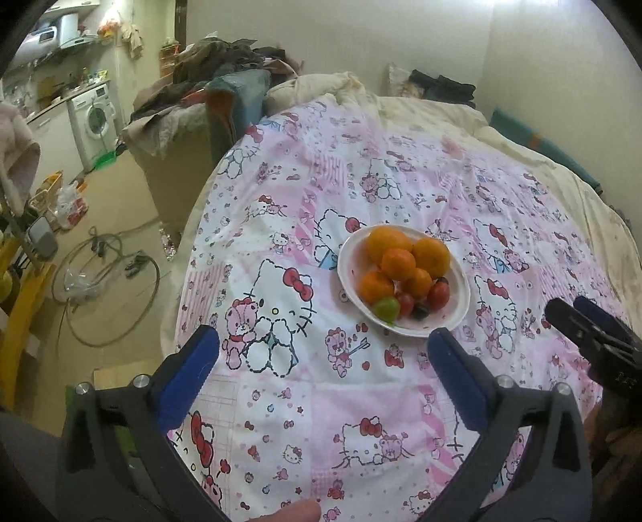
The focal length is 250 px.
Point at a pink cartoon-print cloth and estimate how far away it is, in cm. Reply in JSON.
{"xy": [322, 404], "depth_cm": 21.2}
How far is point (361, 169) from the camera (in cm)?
51.8
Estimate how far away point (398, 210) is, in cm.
43.0
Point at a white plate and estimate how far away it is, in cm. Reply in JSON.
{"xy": [353, 263], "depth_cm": 34.5}
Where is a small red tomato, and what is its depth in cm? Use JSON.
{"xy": [437, 298], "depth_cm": 30.5}
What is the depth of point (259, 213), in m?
0.371
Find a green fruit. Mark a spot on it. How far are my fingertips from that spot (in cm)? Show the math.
Where the fingertips would meet: at (322, 322), depth ≈ 13.1 cm
Green fruit: at (386, 308), depth ≈ 27.6 cm
Ahead = object depth - fingertip depth = 27.6 - 13.1 = 14.5 cm
Right of the fingertips ≈ 7.4 cm
Down from the fingertips ≈ 2.4 cm
Straight-line distance = √(ahead² + right² + down²) = √(14.5² + 7.4² + 2.4²) = 16.5 cm
